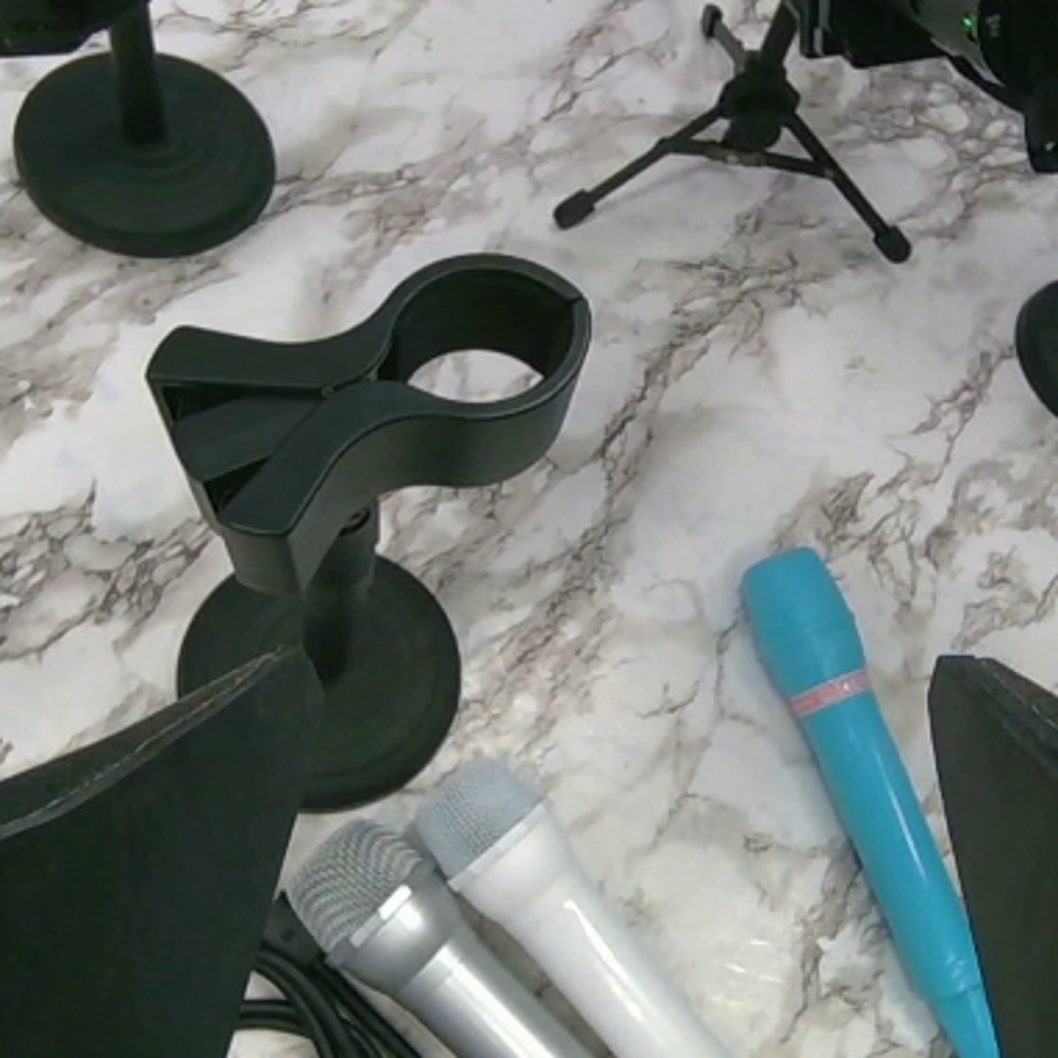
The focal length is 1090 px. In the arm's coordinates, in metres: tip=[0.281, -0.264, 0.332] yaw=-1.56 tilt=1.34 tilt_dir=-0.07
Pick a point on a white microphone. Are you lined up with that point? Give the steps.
White microphone: at (492, 834)
Where the gripper would land if lowered straight down: (425, 923)
Offset right in the picture ≈ 0.021 m
Offset up in the picture ≈ 0.031 m
Picture right, in the arm's axes = (cos(yaw), sin(yaw)) = (cos(-1.56), sin(-1.56)) = (0.011, -1.000)
Picture up, in the arm's axes = (-sin(yaw), cos(yaw)) = (1.000, 0.011)
Move = offset right * picture right + offset up * picture up = 0.021 * (0.011, -1.000) + 0.031 * (1.000, 0.011) = (0.031, -0.021) m
New position = tip + move = (0.281, -0.264) + (0.031, -0.021) = (0.312, -0.285) m
Length of the move = sqrt(0.031^2 + (-0.021)^2) = 0.037 m
Lined up (within 0.02 m)? 0.037 >= 0.02, so no
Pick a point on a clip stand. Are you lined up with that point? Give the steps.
Clip stand: at (290, 437)
Where the gripper would land if lowered straight down: (425, 923)
Offset right in the picture ≈ -0.055 m
Offset up in the picture ≈ 0.073 m
Picture right, in the arm's axes = (cos(yaw), sin(yaw)) = (cos(-1.56), sin(-1.56)) = (0.011, -1.000)
Picture up, in the arm's axes = (-sin(yaw), cos(yaw)) = (1.000, 0.011)
Move = offset right * picture right + offset up * picture up = -0.055 * (0.011, -1.000) + 0.073 * (1.000, 0.011) = (0.072, 0.056) m
New position = tip + move = (0.281, -0.264) + (0.072, 0.056) = (0.353, -0.208) m
Length of the move = sqrt(0.072^2 + 0.056^2) = 0.091 m
Lined up (within 0.02 m)? 0.091 >= 0.02, so no
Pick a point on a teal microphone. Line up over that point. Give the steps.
Teal microphone: at (809, 640)
Where the gripper would land if lowered straight down: (425, 923)
Offset right in the picture ≈ 0.153 m
Offset up in the picture ≈ 0.123 m
Picture right, in the arm's axes = (cos(yaw), sin(yaw)) = (cos(-1.56), sin(-1.56)) = (0.011, -1.000)
Picture up, in the arm's axes = (-sin(yaw), cos(yaw)) = (1.000, 0.011)
Move = offset right * picture right + offset up * picture up = 0.153 * (0.011, -1.000) + 0.123 * (1.000, 0.011) = (0.125, -0.152) m
New position = tip + move = (0.281, -0.264) + (0.125, -0.152) = (0.406, -0.416) m
Length of the move = sqrt(0.125^2 + (-0.152)^2) = 0.197 m
Lined up before moving (within 0.02 m)? 0.197 >= 0.02, so no
